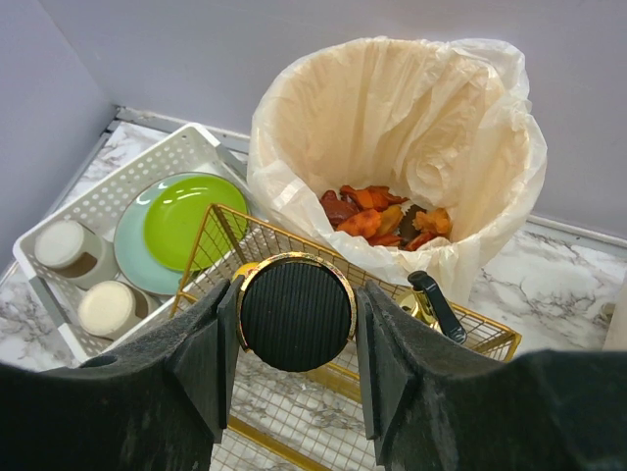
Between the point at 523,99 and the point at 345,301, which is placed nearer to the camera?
the point at 345,301

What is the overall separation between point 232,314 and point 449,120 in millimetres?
372

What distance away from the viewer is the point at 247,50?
488mm

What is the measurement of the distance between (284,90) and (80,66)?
0.479 metres

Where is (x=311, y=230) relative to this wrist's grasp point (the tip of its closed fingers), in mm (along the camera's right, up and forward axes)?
(2, 26, 142)

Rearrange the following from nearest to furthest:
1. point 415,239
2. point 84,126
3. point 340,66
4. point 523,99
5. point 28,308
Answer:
1. point 523,99
2. point 340,66
3. point 415,239
4. point 28,308
5. point 84,126

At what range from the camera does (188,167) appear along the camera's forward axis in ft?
1.995

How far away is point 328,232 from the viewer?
284 mm

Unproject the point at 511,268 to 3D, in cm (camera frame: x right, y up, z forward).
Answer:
(27.1, -4.2, 53.0)

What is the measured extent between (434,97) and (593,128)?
0.568 ft

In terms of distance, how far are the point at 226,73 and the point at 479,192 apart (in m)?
0.378

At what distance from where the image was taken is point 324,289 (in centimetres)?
12.9

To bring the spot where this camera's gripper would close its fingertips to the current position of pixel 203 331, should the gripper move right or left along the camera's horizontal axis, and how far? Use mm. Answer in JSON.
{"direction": "left", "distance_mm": 21}

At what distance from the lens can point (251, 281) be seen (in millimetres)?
129

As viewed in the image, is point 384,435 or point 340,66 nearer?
point 384,435

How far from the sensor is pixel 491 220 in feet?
1.003

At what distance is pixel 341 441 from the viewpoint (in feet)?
1.476

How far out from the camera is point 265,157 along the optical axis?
1.055ft

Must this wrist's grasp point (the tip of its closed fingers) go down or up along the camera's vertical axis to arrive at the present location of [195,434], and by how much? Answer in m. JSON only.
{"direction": "down", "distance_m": 0.024}

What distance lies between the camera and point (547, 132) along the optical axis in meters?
0.432

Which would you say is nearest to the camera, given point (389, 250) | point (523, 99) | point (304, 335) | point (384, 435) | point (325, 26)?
point (384, 435)

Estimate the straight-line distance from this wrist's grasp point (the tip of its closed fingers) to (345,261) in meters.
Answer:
0.147

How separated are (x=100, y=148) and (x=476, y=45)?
2.069 feet

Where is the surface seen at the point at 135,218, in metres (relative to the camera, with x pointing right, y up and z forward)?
(-0.268, 0.030, 0.566)

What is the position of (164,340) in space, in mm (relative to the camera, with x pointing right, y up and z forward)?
(-35, -23, 87)

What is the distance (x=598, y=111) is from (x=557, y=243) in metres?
0.217

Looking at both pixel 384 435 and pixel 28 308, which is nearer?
pixel 384 435
